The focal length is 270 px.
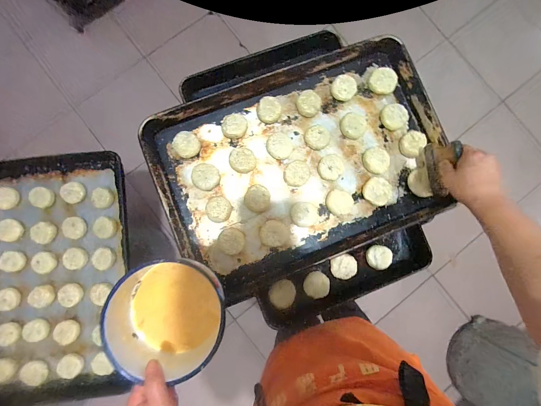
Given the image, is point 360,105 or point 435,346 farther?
point 435,346

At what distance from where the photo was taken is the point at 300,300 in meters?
0.622

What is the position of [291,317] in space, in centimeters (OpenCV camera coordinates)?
(4.7, 25.8, 61.2)

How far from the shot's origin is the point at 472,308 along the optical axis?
112.6 centimetres

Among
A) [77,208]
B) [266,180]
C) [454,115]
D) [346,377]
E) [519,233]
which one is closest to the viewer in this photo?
[519,233]

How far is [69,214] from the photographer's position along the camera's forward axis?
72.4 cm

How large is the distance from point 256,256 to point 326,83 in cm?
42.4

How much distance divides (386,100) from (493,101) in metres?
0.959

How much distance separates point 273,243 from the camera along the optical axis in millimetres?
573

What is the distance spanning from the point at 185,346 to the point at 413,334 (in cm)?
117.6

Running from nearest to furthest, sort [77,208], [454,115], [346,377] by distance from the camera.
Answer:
[346,377]
[77,208]
[454,115]

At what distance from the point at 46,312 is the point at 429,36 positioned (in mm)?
1751

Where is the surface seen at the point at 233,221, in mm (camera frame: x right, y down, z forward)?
(-80, 40, 585)

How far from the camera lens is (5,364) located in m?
0.697

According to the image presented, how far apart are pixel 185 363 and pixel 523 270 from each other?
461 millimetres

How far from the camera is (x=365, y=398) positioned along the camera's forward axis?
35.4 cm

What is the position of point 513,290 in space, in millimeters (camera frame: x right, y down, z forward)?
(312, 113, 349)

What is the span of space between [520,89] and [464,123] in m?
0.252

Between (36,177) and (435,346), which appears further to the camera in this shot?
(435,346)

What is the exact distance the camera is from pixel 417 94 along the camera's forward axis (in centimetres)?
60.2

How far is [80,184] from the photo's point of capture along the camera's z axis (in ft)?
2.387

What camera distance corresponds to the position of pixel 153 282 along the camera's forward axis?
414 millimetres

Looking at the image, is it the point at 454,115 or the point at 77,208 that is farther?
the point at 454,115
